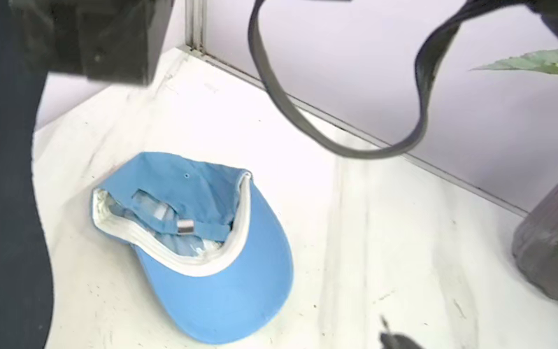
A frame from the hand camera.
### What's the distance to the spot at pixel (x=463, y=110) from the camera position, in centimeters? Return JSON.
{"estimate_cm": 75.1}

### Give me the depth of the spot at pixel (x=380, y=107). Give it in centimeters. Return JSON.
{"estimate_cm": 81.1}

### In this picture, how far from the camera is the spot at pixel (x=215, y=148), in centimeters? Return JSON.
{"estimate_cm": 71.2}

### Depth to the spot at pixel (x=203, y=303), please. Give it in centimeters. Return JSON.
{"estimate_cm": 53.3}

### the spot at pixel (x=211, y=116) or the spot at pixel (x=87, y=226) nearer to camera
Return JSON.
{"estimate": "spot at pixel (x=87, y=226)"}

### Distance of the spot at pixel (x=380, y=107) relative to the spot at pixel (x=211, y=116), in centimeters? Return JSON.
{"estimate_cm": 26.7}

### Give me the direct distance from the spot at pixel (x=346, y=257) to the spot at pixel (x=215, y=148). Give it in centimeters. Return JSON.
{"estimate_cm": 22.8}

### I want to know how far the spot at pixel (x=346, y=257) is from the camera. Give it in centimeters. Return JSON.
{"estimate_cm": 62.1}

